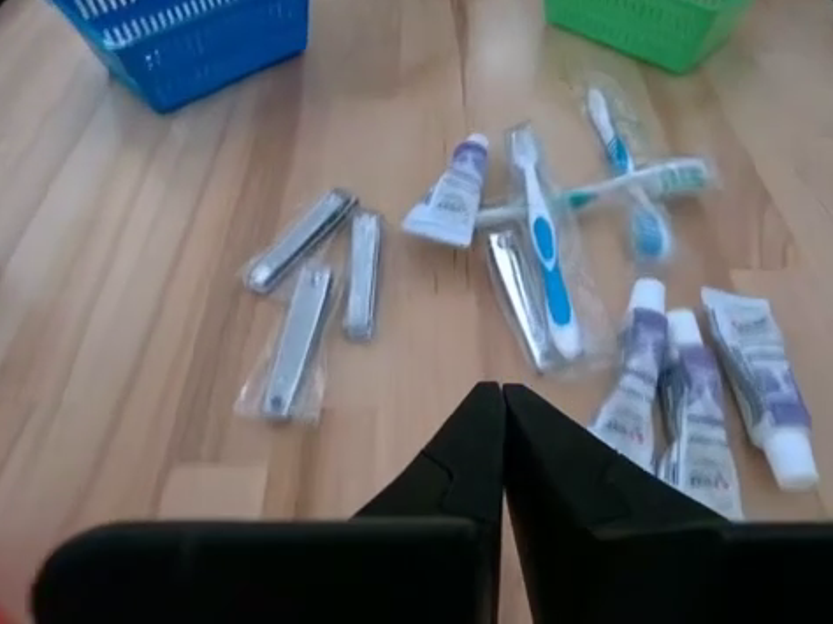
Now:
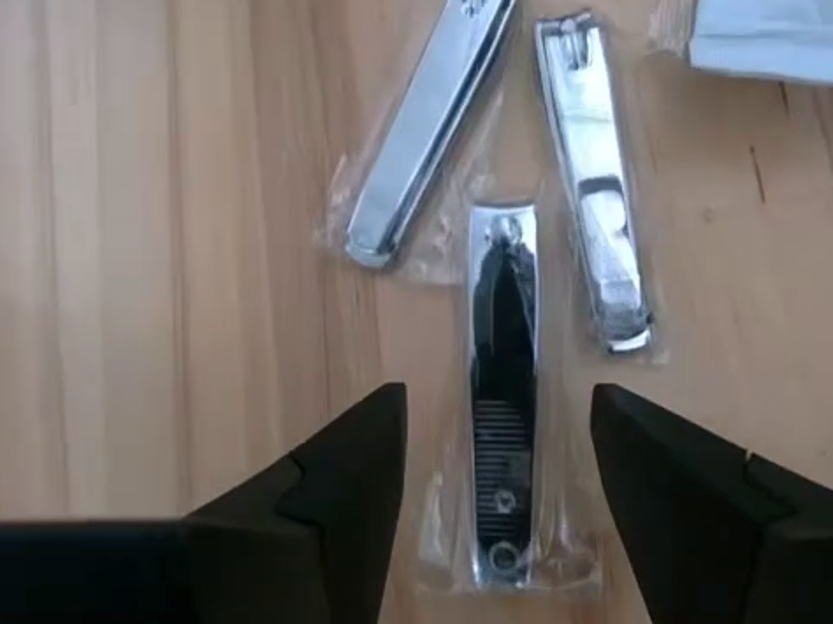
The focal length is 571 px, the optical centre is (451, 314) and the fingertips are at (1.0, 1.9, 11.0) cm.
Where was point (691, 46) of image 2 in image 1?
[403, 222]
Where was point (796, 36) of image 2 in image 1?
[441, 225]
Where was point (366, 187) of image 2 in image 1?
[266, 257]
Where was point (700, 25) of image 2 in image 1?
[408, 216]
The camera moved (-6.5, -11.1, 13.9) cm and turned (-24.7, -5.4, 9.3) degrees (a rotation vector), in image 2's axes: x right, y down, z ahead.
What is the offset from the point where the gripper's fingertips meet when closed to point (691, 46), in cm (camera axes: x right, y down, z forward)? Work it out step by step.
Match in image 1: (403, 222)
Lens distortion: small
With the camera's turn undone = (403, 222) rotated by (24.7, 5.4, -9.3) degrees = (414, -60)
Disparity in x = 414 - 691 = -277 px
Pixels from centre = 414 - 451 = -37 px
Depth = (focal length * move right - pixels from centre * move ahead) / disparity = (571 * (-6.5) - (-37) * 13.9) / (-277) = (-3711.5 - (-514.3)) / (-277) = -3197.2 / (-277) = 11.5 cm
Right of the camera = (x - centre x) * depth / focal length = (691 - 451) * 11.5 / 571 = 4.8 cm
Down from the camera = (y - centre y) * depth / focal length = (46 - 314) * 11.5 / 571 = -5.4 cm
From the fingertips = (right, down, depth) - fingertips = (4.8, -5.4, 11.5) - (1.0, 1.9, 11.0) = (3.8, -7.3, 0.5) cm
If I closed now, would that point be between the fingertips? no
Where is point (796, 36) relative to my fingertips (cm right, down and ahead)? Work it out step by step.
Match in image 1: (441, 225)
Lens distortion: small
With the camera's turn undone = (441, 225) rotated by (24.7, 5.4, -9.3) degrees = (459, -65)
Disparity in x = 459 - 796 = -337 px
Pixels from centre = 459 - 451 = 8 px
Depth = (focal length * move right - pixels from centre * move ahead) / disparity = (571 * (-6.5) - 8 * 13.9) / (-337) = (-3711.5 - 111.2) / (-337) = -3822.7 / (-337) = 11.3 cm
Right of the camera = (x - centre x) * depth / focal length = (796 - 451) * 11.3 / 571 = 6.8 cm
Down from the camera = (y - centre y) * depth / focal length = (36 - 314) * 11.3 / 571 = -5.5 cm
From the fingertips = (right, down, depth) - fingertips = (6.8, -5.5, 11.3) - (1.0, 1.9, 11.0) = (5.8, -7.4, 0.3) cm
If I closed now, would that point be between the fingertips? no
